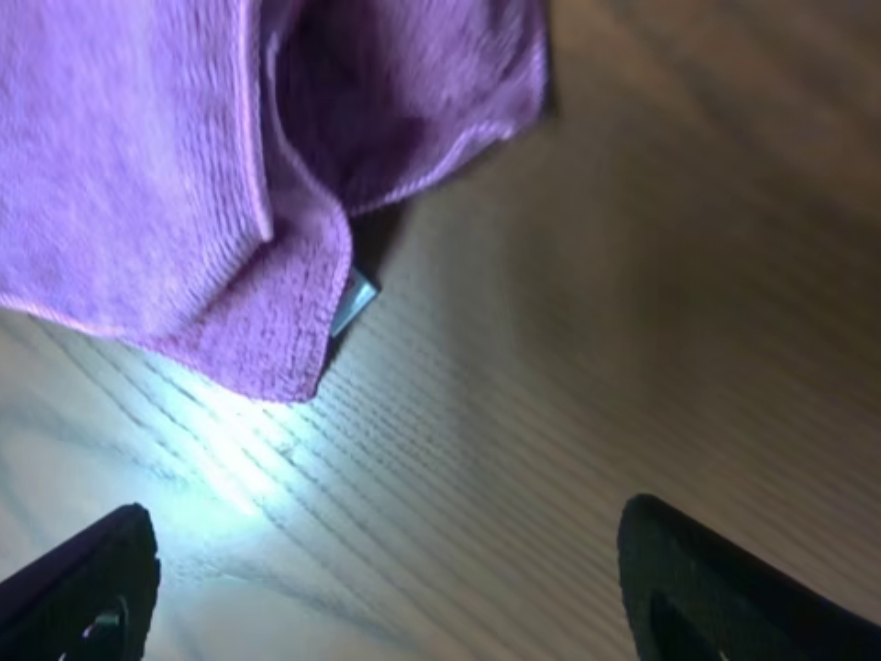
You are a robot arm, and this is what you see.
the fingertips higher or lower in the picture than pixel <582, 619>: higher
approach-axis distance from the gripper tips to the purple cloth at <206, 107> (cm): 8.4
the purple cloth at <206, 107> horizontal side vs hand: left
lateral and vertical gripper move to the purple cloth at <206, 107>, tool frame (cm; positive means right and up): [-4.2, 6.0]
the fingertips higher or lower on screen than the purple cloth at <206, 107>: lower
